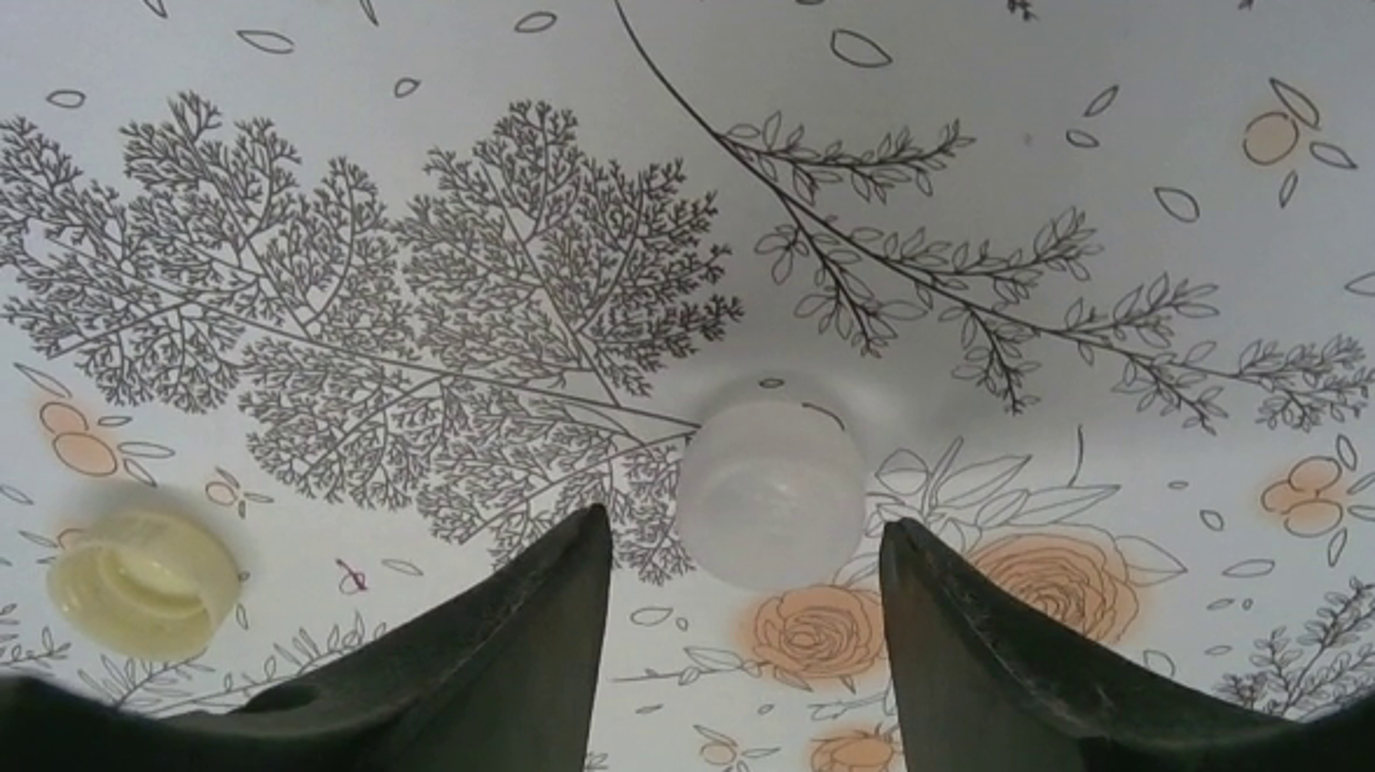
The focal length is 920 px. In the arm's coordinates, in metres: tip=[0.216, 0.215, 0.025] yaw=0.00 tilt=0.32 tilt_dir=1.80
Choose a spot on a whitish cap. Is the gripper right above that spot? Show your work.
Whitish cap: pixel (772, 490)
Spot straight below the gripper: (745, 504)
Offset right in the picture ≈ 0.004 m
Offset up in the picture ≈ 0.001 m
Picture right, in the arm's axes = (cos(yaw), sin(yaw)) = (cos(0.00), sin(0.00)) = (1.000, 0.000)
Picture up, in the arm's axes = (-sin(yaw), cos(yaw)) = (0.000, 1.000)
Move = offset right × picture right + offset up × picture up = 0.004 × (1.000, 0.000) + 0.001 × (0.000, 1.000) = (0.004, 0.001) m
Goal = tip + move = (0.216, 0.215) + (0.004, 0.001) = (0.220, 0.216) m
Length of the move = √(0.004² + 0.001²) = 0.004 m
Lined up (within 0.02 m)? 0.004 < 0.02, so yes
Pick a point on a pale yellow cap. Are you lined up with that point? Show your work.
Pale yellow cap: pixel (146, 574)
Spot straight below the gripper: (745, 504)
Offset right in the picture ≈ -0.118 m
Offset up in the picture ≈ -0.026 m
Picture right, in the arm's axes = (cos(yaw), sin(yaw)) = (cos(0.00), sin(0.00)) = (1.000, 0.000)
Picture up, in the arm's axes = (-sin(yaw), cos(yaw)) = (0.000, 1.000)
Move = offset right × picture right + offset up × picture up = -0.118 × (1.000, 0.000) + (-0.026) × (0.000, 1.000) = (-0.118, -0.026) m
Goal = tip + move = (0.216, 0.215) + (-0.118, -0.026) = (0.098, 0.189) m
Length of the move = √((-0.118)² + (-0.026)²) = 0.121 m
Lined up (within 0.02 m)? 0.121 ≥ 0.02, so no
